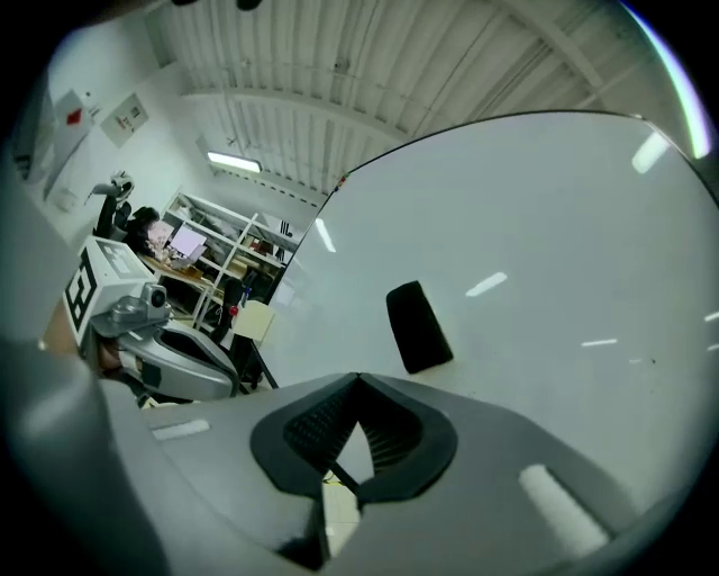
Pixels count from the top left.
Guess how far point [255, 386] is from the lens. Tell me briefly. Around 1.36 meters.
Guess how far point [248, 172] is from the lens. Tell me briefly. Around 2.69 meters.
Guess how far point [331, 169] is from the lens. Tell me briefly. Around 2.33 meters.
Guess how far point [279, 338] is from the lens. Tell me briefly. Around 0.45 meters.
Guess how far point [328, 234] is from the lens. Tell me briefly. Around 0.55 meters.
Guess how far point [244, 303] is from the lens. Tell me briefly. Around 0.53 meters.
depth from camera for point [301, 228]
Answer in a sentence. I'd estimate 3.44 meters.
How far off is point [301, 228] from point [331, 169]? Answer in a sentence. That's roughly 1.50 meters.
